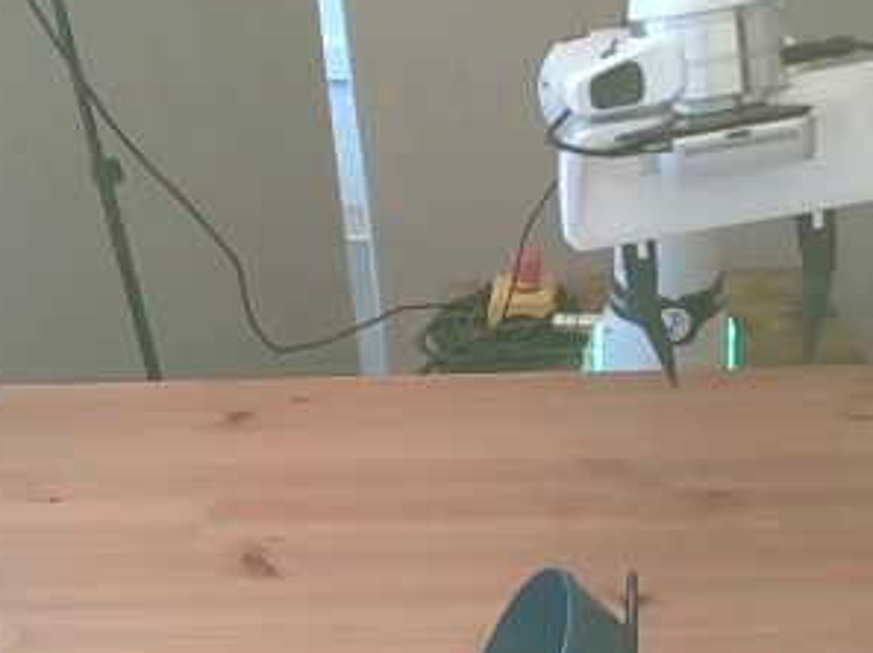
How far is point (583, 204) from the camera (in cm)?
68.8
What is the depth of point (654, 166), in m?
0.68
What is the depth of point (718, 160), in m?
0.68
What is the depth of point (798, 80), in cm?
67.0
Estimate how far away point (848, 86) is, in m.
0.66
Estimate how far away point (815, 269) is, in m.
0.71
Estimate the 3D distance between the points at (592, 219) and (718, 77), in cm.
10.8
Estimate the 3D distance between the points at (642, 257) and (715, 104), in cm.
10.1
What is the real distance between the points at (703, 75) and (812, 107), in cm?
7.5
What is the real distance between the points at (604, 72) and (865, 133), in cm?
15.9
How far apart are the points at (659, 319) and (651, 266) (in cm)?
3.5
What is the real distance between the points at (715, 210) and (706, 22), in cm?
11.1
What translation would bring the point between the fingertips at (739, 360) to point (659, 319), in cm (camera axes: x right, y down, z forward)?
-5.5, -2.4, -2.3
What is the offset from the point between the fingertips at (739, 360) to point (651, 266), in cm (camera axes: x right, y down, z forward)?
-6.2, -5.5, -3.6
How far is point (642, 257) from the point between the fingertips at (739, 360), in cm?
9.8
